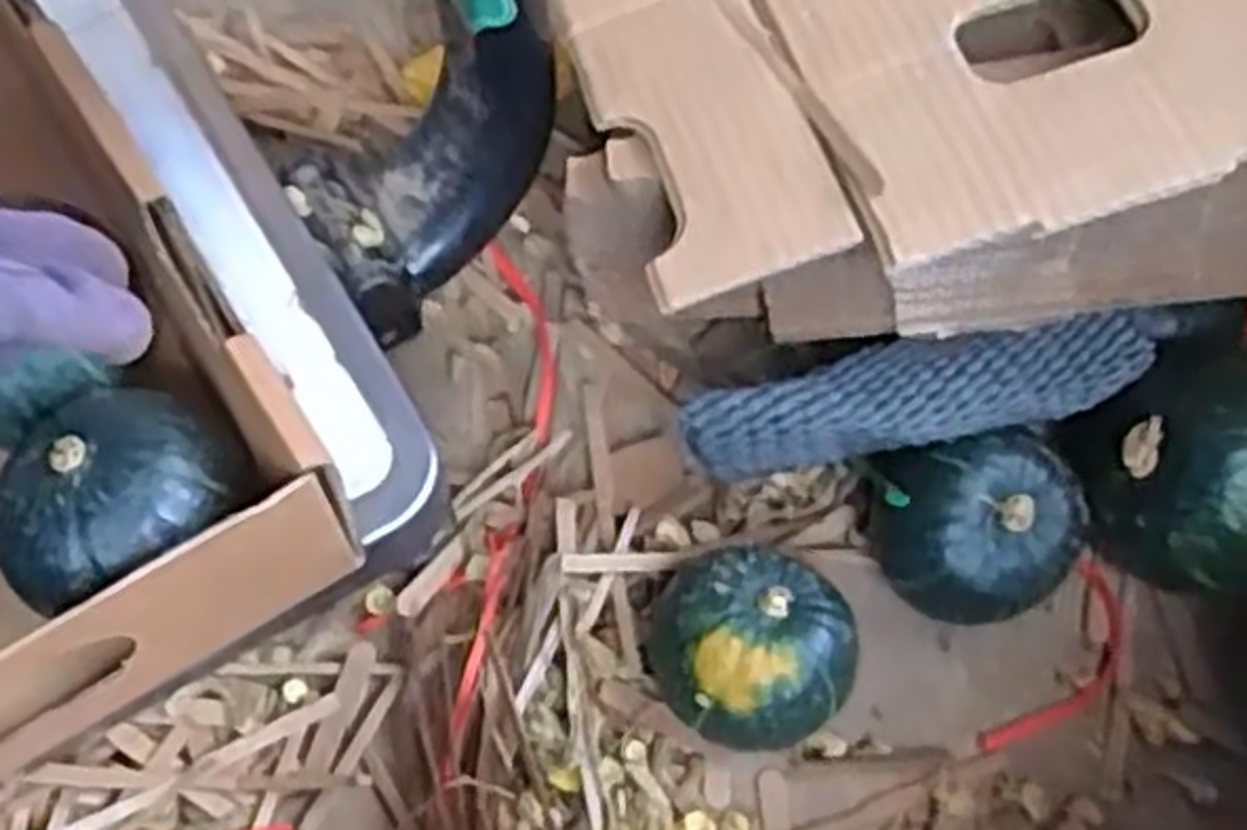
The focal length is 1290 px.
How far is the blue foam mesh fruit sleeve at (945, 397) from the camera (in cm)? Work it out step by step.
Endpoints: (681, 436), (1157, 349)
Real span: about 16.4 cm
Span in pixels = sqrt((1157 - 681)^2 + (436 - 349)^2) = 484 px
Depth = focal length * real span / span in pixels = 1290 * 16.4 / 484 = 43.7 cm
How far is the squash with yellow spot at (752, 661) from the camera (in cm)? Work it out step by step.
Endpoints: (644, 648), (860, 648)
Real span: about 7.7 cm
Span in pixels = 860 - 644 = 216 px
Depth = focal length * real span / span in pixels = 1290 * 7.7 / 216 = 46.0 cm
